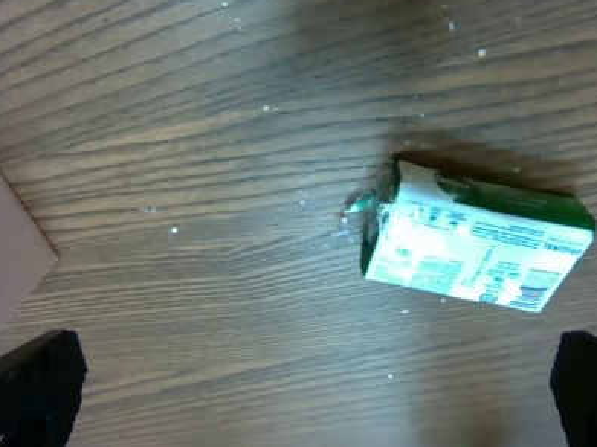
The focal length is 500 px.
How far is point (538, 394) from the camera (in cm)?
30.0
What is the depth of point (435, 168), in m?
0.226
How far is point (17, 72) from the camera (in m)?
0.221
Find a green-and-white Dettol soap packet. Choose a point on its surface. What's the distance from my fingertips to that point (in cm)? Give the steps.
Where the fingertips would meet: pixel (309, 361), depth: about 9.5 cm
Green-and-white Dettol soap packet: pixel (478, 241), depth: about 20.8 cm
Ahead = object depth - fingertip depth = 20.8 - 9.5 = 11.3 cm
Right of the fingertips: about 7.1 cm
Down from the fingertips: about -0.9 cm
Straight-line distance = sqrt(ahead^2 + right^2 + down^2) = sqrt(11.3^2 + 7.1^2 + (-0.9)^2) = 13.4 cm
